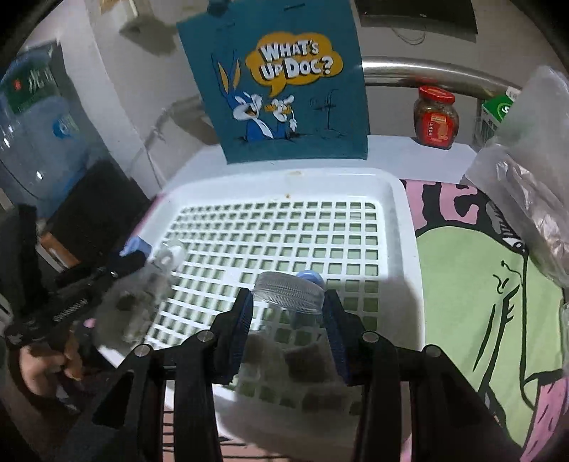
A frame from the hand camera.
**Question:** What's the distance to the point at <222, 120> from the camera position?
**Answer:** 33.0 centimeters.

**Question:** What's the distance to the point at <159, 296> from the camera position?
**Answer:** 19.2 centimeters.

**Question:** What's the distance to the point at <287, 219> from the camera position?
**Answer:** 23.3 centimeters.

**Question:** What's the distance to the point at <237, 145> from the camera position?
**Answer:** 36.4 centimeters.

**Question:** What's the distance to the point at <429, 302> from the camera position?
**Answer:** 14.9 centimeters.

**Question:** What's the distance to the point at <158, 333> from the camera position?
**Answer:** 17.5 centimeters.

